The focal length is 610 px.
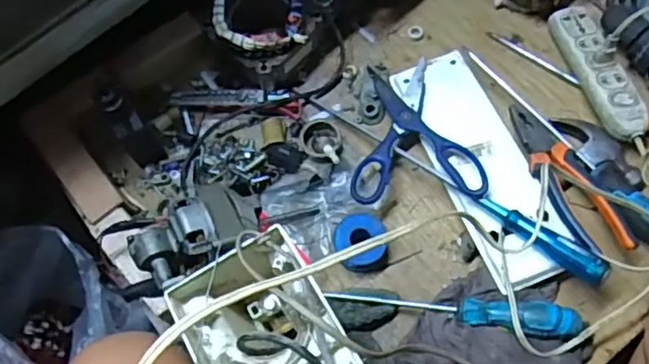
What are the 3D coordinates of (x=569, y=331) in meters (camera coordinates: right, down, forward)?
(0.222, 0.136, 0.539)

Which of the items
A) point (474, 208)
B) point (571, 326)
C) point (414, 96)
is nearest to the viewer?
point (571, 326)

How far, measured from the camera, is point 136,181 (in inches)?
27.04

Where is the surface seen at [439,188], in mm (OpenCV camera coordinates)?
(124, 7, 651)

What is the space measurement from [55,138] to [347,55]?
0.334 meters

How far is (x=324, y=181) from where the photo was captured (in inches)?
26.07

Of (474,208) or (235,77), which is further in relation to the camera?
(235,77)

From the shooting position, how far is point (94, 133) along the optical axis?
0.714 meters

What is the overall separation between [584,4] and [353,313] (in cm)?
45.1

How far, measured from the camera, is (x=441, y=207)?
2.105 feet

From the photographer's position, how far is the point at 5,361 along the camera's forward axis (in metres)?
0.710

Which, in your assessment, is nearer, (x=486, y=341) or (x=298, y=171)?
(x=486, y=341)

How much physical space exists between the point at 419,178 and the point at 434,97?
9.6cm

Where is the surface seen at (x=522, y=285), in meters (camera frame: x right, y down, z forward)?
(0.191, 0.100, 0.576)

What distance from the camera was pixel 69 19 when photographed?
0.676 m

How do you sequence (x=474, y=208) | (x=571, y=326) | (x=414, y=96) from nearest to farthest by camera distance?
(x=571, y=326) < (x=474, y=208) < (x=414, y=96)

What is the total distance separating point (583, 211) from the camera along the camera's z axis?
626mm

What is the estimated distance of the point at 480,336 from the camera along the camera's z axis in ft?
1.796

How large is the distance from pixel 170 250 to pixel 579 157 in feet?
1.368

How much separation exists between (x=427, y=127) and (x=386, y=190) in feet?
0.269

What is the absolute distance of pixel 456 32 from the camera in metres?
0.724

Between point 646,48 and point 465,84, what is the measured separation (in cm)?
19.3

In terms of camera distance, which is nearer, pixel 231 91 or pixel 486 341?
pixel 486 341
